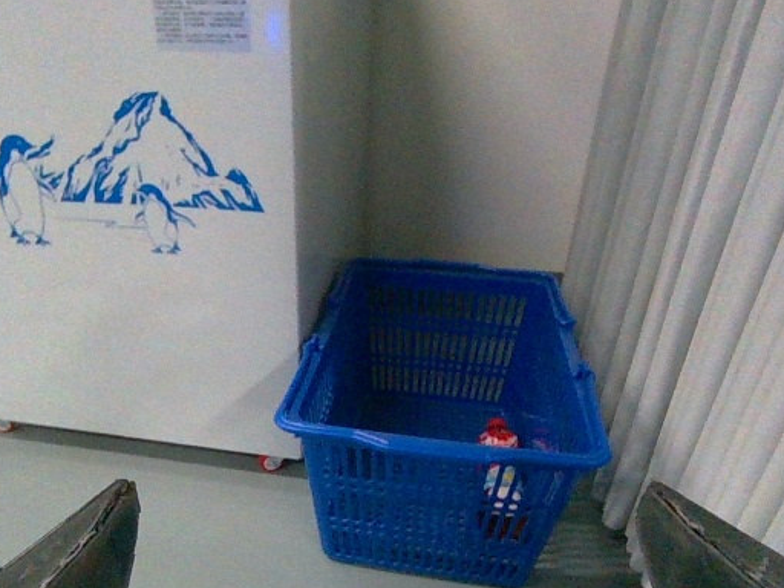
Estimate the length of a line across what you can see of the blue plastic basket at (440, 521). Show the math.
Physical span ≈ 33.6 cm
Edges: (282, 402), (607, 439)
Span in the image = √((607 - 282)² + (439 - 402)²) = 327 px
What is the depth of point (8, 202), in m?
0.727
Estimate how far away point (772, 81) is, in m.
0.490
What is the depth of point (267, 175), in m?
0.657
